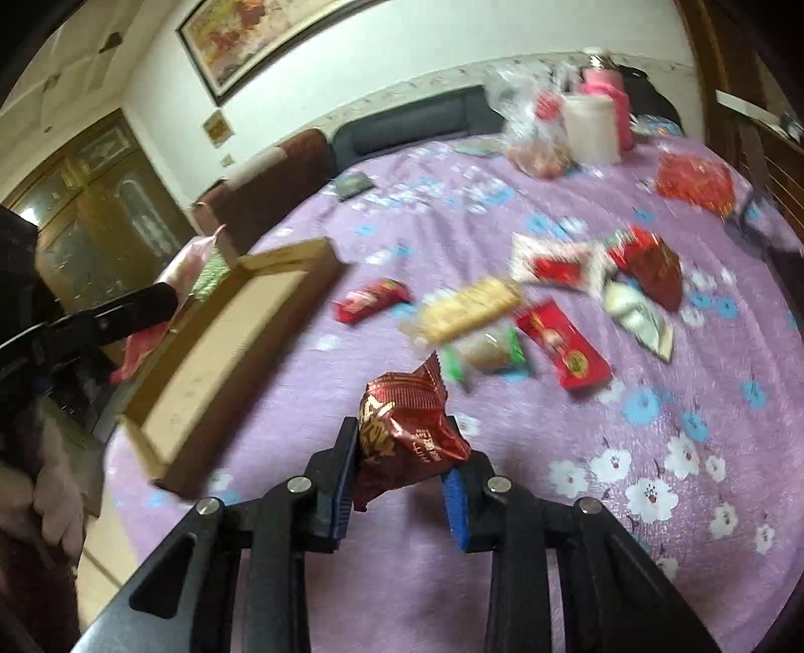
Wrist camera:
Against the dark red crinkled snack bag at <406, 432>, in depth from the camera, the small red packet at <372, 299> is farther.
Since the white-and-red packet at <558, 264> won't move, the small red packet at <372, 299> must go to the right in the image to meet it.
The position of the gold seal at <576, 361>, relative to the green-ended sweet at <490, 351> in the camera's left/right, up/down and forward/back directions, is 4.3 centimeters to the right, 0.5 centimeters down and 2.9 centimeters back.
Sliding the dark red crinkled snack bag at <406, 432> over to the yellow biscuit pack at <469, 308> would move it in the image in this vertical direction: up.
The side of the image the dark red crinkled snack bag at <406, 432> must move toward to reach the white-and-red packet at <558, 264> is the right.
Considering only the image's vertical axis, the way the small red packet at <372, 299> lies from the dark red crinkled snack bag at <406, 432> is up.
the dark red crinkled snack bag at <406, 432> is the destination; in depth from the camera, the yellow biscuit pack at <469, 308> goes closer
